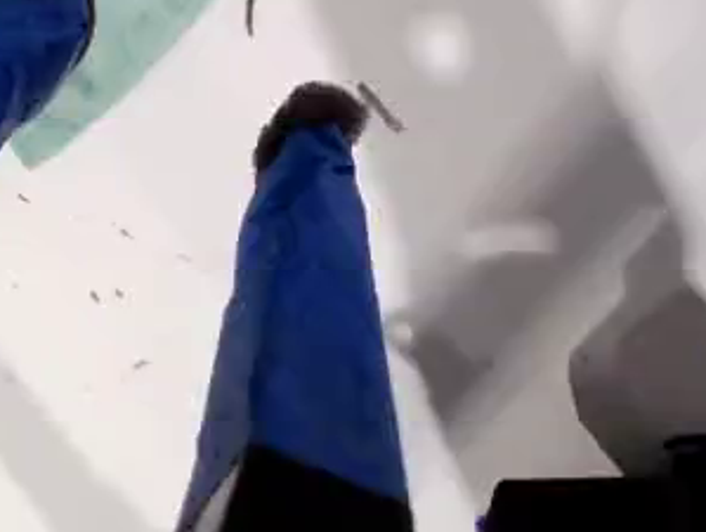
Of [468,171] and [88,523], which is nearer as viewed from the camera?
[468,171]

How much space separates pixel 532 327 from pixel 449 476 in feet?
0.178

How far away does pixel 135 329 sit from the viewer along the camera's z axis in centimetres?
32.9

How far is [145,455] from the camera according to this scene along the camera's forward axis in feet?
1.155

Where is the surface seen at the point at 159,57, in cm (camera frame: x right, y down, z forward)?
(-4.8, -5.2, 28.4)

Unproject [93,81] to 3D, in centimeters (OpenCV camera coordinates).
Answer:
(-6.7, -4.7, 29.1)

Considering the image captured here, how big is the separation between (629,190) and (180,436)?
15.2 cm

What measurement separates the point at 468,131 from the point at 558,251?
0.036 meters

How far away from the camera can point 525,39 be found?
256 millimetres

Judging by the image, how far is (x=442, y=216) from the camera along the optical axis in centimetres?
28.3

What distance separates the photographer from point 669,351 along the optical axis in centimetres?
28.3

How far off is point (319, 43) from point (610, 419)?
118 mm

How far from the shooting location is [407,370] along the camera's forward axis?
0.308 metres

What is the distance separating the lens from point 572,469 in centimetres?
30.7

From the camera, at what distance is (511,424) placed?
0.307 meters

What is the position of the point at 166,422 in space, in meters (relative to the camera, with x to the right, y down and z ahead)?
(-0.055, 0.046, 0.342)

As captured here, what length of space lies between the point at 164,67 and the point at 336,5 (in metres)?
0.049

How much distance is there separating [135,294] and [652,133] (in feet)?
0.481

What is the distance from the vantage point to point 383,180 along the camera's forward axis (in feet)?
0.928
